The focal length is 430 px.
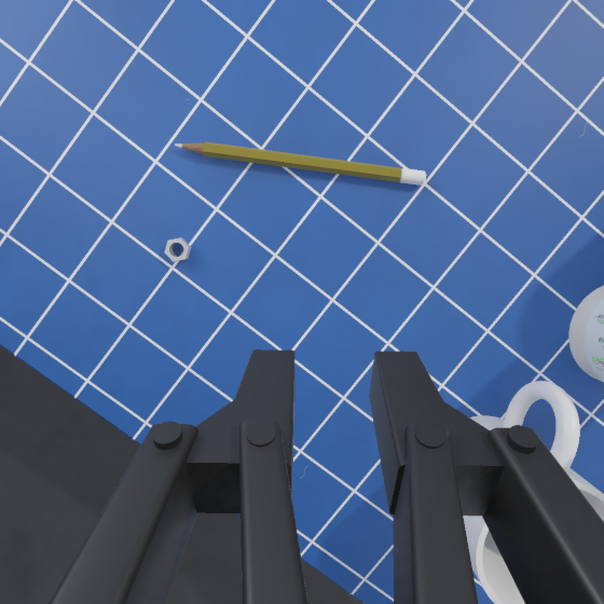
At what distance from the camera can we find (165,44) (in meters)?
0.250

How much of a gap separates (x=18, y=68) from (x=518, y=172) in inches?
11.84

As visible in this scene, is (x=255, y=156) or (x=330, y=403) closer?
(x=255, y=156)

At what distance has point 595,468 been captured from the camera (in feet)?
0.937

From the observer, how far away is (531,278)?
27.0 centimetres

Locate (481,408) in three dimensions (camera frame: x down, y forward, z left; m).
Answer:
(0.069, 0.279, -0.116)

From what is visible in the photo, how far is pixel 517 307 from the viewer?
272mm

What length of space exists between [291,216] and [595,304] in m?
0.190

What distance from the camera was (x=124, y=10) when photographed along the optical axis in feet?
0.812

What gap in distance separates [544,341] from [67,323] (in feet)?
0.982

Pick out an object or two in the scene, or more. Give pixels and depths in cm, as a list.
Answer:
- pencil (306,162): 25.2 cm
- nut (170,252): 25.9 cm

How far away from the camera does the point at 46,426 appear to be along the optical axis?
1.591 ft

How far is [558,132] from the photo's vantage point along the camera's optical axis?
260 mm

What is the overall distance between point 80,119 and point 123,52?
46mm

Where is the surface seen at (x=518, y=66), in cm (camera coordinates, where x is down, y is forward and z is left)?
(-13.9, 25.6, -12.8)

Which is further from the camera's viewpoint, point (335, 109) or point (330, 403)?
point (330, 403)

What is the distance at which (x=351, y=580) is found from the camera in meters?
0.291
